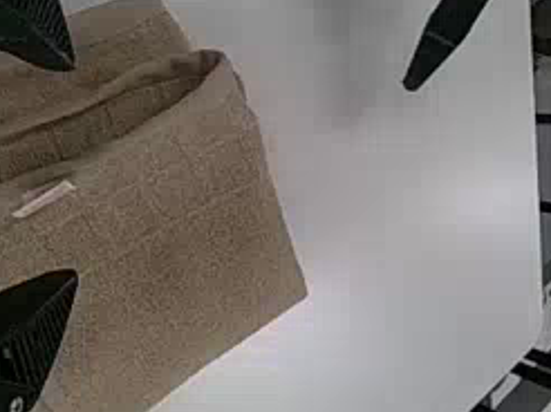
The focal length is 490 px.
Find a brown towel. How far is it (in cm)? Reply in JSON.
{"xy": [106, 184], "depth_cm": 25.5}
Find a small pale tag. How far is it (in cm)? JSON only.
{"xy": [57, 193], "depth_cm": 24.2}
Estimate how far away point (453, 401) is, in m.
0.542
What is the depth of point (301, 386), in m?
0.400
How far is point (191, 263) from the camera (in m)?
0.282
